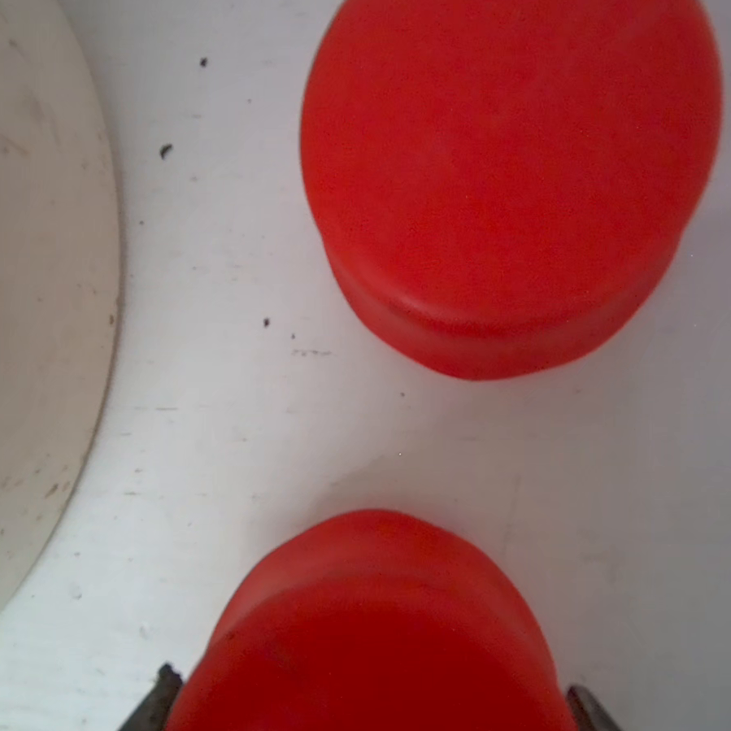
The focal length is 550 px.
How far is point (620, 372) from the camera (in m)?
0.11
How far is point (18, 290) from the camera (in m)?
0.10
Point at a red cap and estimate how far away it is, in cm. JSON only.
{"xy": [511, 97], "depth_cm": 8.3}
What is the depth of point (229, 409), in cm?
12.3
